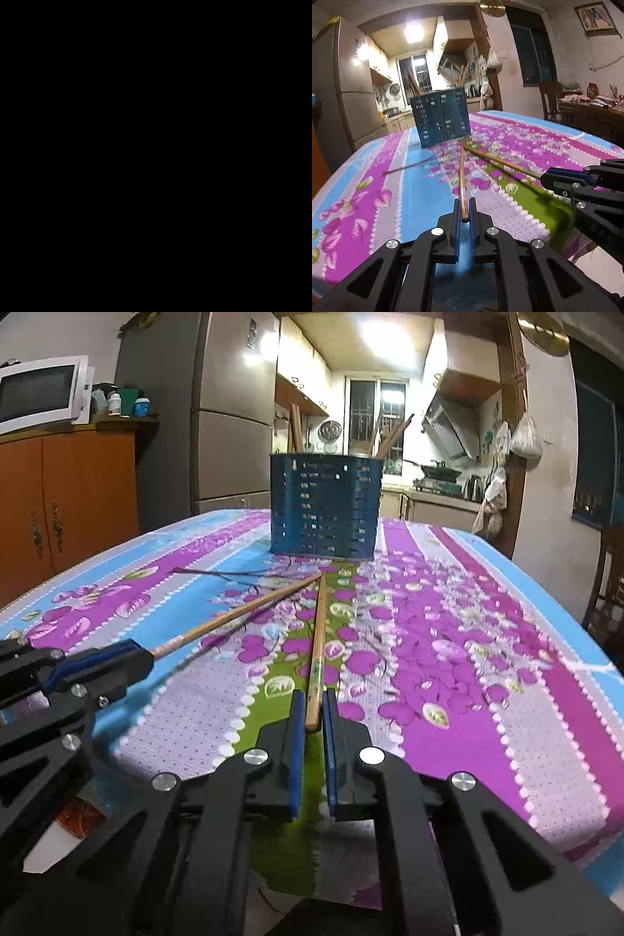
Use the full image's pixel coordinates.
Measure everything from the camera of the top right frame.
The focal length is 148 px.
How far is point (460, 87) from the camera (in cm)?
35.4
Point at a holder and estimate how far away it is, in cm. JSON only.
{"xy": [440, 118], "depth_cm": 36.7}
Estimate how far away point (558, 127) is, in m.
0.379
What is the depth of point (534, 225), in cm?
12.3
